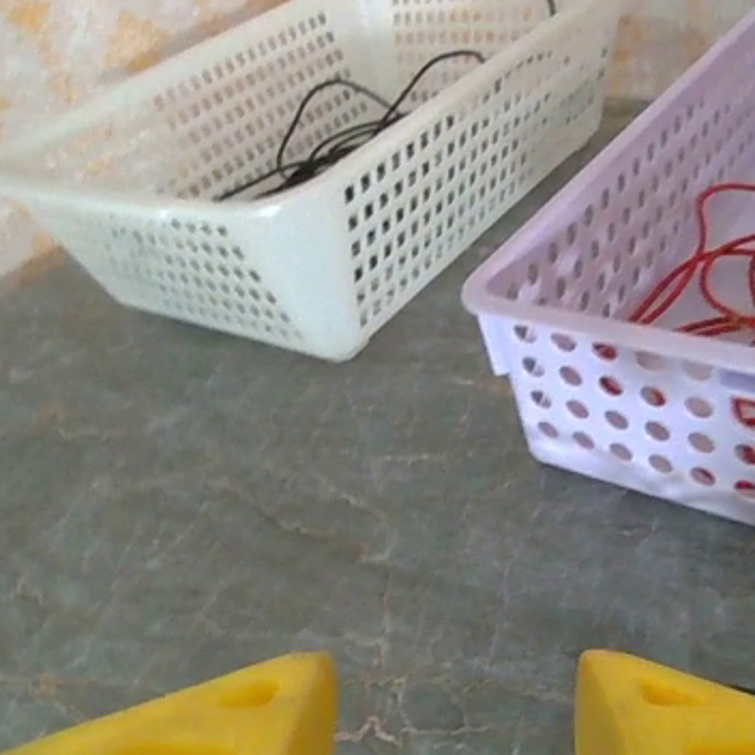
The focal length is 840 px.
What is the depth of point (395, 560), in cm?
30.2
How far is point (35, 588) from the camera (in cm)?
33.1
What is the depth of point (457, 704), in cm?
25.2
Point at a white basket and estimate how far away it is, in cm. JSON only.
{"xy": [305, 267], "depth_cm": 35.3}
